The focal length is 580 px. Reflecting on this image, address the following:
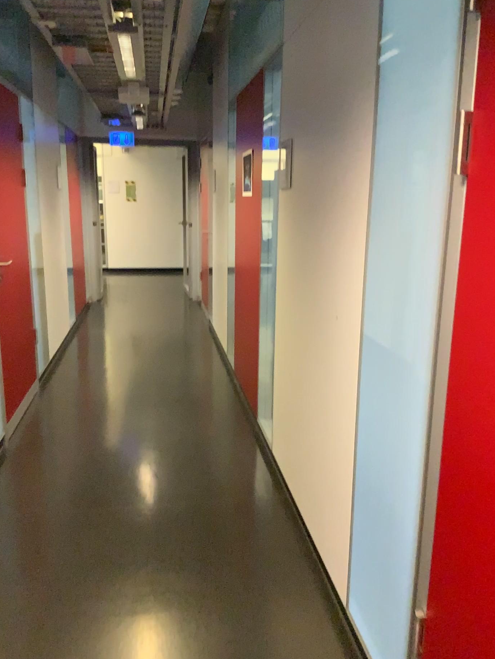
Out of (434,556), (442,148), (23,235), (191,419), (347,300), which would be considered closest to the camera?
(442,148)

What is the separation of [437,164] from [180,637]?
5.45 ft

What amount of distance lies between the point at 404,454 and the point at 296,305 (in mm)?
1235

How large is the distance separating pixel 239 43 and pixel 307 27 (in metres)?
1.54

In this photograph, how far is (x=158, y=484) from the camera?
9.59 feet

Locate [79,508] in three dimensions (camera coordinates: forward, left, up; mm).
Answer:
(2678, 774, -827)

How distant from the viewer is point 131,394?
13.8ft

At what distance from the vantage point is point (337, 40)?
74.2 inches

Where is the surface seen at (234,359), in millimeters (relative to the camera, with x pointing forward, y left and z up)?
(4128, 94, -215)

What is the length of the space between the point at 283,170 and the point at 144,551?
1.80 meters

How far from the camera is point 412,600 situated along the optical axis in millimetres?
1424

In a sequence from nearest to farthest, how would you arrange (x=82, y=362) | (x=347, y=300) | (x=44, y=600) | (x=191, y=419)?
(x=347, y=300), (x=44, y=600), (x=191, y=419), (x=82, y=362)

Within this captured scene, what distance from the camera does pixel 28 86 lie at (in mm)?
4300

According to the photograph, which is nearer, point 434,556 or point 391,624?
point 434,556

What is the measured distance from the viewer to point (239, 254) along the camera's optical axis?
3838 mm

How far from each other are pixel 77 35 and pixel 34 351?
6.66 feet

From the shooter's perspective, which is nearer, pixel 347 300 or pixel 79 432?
pixel 347 300

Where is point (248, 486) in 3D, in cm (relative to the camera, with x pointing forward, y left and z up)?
(291, 0, -79)

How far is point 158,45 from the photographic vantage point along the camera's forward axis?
3.55m

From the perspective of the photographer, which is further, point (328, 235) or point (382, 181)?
point (328, 235)

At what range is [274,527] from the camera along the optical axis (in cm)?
256

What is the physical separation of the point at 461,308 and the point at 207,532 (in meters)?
1.73

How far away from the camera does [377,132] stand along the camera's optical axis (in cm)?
164
